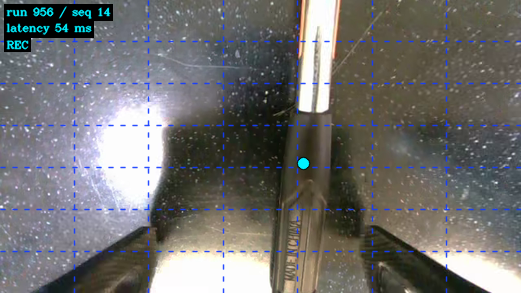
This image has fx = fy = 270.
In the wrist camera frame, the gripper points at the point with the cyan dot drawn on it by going up.
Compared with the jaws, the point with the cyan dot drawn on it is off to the right.
